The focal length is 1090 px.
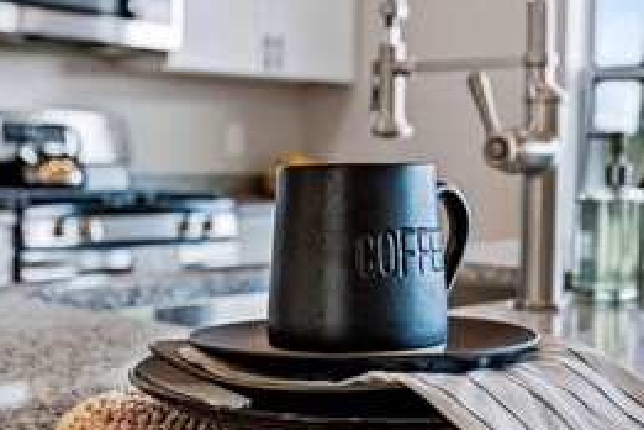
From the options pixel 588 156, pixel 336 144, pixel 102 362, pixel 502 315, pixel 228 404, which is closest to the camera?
pixel 228 404

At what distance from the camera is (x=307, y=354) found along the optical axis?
611 mm

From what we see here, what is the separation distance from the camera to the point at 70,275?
3201mm

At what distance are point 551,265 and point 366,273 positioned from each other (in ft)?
2.34

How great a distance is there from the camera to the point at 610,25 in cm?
397

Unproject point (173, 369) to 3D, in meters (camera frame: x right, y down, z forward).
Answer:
(-0.09, 0.10, 0.69)

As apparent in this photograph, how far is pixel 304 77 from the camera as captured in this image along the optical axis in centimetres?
434

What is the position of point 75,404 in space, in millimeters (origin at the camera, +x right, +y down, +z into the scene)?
(-174, 134, 762)

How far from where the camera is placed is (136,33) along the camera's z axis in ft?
12.1

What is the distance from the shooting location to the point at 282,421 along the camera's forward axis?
1.94 feet

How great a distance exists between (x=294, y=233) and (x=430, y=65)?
38.1 inches

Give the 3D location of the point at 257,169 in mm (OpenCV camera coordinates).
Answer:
(-272, -191, 4644)

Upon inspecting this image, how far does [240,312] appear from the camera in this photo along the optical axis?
1507mm

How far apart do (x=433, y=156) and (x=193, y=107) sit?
3.22 feet

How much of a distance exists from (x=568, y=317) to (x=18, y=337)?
605 millimetres

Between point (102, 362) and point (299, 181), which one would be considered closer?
point (299, 181)

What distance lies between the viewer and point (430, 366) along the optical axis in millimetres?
598

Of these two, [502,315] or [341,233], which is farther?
[502,315]

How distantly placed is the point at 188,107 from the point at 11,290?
9.93ft

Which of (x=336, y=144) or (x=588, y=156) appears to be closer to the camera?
(x=588, y=156)

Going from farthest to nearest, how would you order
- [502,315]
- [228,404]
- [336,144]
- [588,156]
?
[336,144], [588,156], [502,315], [228,404]

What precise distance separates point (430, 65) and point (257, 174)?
313 cm

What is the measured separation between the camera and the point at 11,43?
145 inches
